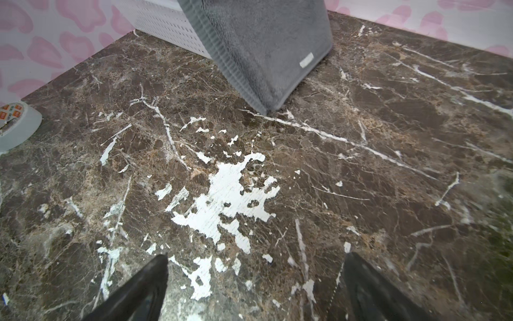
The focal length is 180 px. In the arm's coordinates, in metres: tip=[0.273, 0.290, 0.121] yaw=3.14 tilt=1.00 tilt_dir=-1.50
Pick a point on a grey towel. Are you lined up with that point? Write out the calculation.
Grey towel: at (266, 47)
Going straight down, the gripper lands at: (265, 267)
Gap right in the image: about 0.017 m
Gap up in the image: about 0.252 m
Image right, in the arm's axes = (cos(yaw), sin(yaw)) = (cos(3.14), sin(3.14)) = (-1.000, 0.002)
Image up, in the arm's axes = (-sin(yaw), cos(yaw)) = (-0.002, -1.000)
Move = gap right * image right + gap up * image up = 0.017 * (-1.000, 0.002) + 0.252 * (-0.002, -1.000) = (-0.018, -0.252) m
Target = tip + move = (0.273, 0.290) + (-0.018, -0.252) = (0.255, 0.038) m
Distance to move = sqrt((-0.018)^2 + (-0.252)^2) = 0.253 m
Lined up (within 0.02 m)? 0.253 >= 0.02, so no
